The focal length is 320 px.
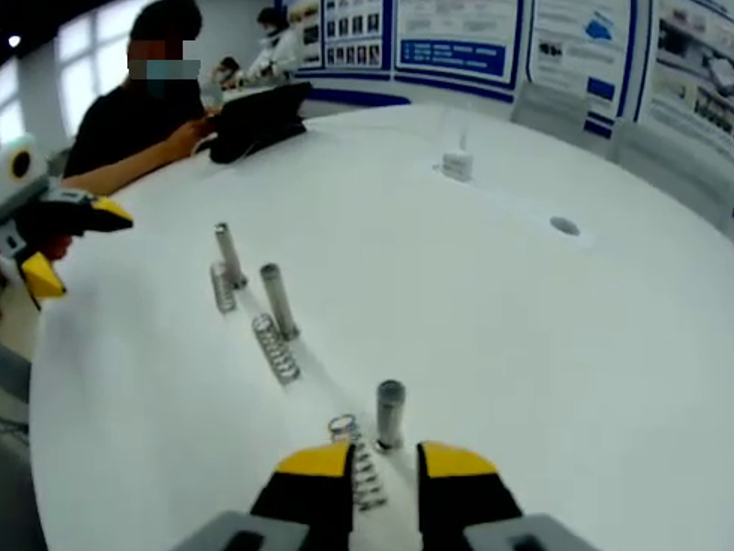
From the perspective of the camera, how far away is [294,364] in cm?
18.6

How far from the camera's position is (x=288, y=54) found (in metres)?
1.875

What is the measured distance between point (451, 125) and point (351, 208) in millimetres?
535

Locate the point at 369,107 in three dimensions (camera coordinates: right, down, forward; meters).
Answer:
(0.000, -1.742, 2.919)

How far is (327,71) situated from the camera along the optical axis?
3.129 meters

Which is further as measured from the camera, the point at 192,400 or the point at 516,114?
the point at 516,114

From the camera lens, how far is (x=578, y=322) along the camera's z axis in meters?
0.209

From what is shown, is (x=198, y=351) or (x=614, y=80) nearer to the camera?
(x=198, y=351)

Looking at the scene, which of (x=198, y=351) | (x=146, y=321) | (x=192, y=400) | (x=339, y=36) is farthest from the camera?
(x=339, y=36)

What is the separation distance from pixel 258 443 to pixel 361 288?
139 millimetres

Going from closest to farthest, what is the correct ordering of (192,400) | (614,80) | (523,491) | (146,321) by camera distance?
(523,491)
(192,400)
(146,321)
(614,80)

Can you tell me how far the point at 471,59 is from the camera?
182.4 centimetres

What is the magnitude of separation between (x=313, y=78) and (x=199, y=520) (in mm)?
4244

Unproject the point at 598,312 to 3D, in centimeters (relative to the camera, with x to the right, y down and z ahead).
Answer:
(19.8, 2.9, 21.6)

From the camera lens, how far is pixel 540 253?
0.919ft

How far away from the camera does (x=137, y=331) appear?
211 mm

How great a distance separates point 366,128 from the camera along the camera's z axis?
0.659 meters

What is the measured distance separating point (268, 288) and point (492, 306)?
0.529 ft

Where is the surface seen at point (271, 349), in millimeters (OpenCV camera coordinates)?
(-62, 47, 195)

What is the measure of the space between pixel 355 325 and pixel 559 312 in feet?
0.534

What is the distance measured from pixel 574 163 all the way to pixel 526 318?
0.556 meters

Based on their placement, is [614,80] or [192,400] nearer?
[192,400]

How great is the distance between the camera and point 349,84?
9.734 ft
